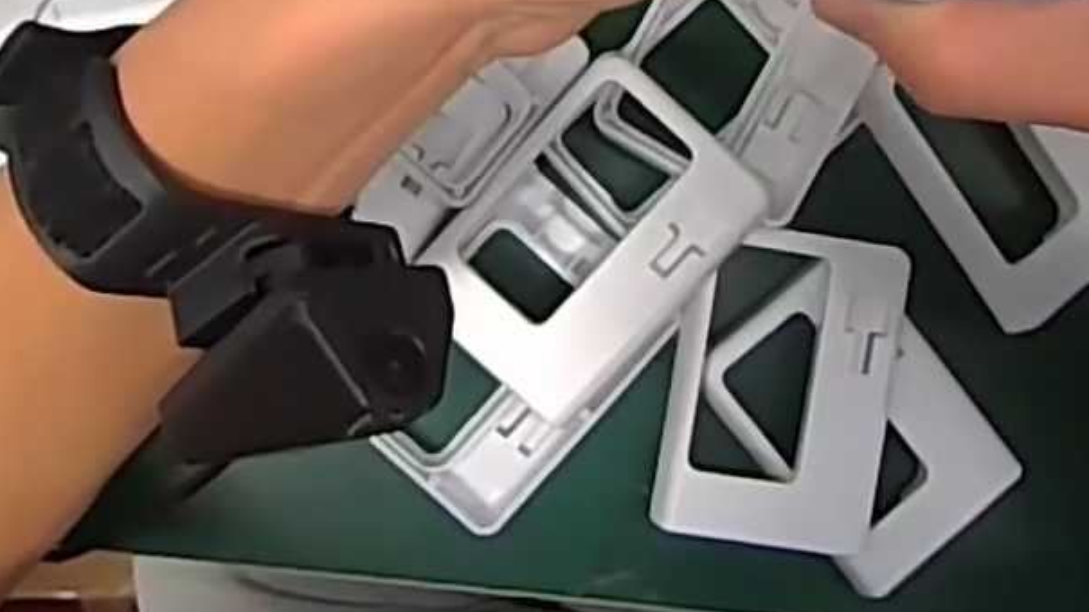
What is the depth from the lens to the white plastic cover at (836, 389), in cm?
38.5
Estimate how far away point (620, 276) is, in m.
0.364
